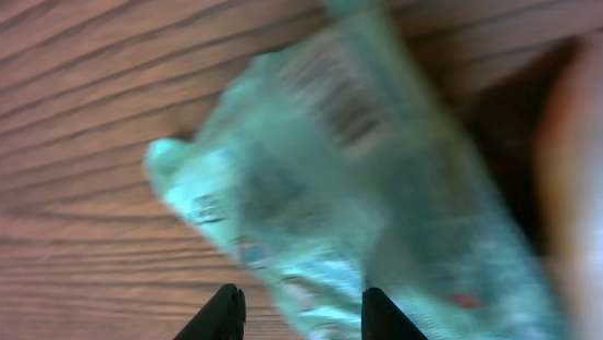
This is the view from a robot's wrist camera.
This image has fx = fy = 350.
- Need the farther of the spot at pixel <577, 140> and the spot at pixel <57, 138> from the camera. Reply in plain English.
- The spot at pixel <57, 138>.
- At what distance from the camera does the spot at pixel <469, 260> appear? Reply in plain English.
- Somewhere near 8.7 centimetres.
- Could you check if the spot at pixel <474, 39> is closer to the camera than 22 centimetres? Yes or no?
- yes
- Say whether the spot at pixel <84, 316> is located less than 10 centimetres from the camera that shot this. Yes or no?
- no
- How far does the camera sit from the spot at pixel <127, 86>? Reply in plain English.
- Depth: 11.5 centimetres.
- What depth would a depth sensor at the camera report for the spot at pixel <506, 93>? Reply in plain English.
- Looks like 9.1 centimetres.
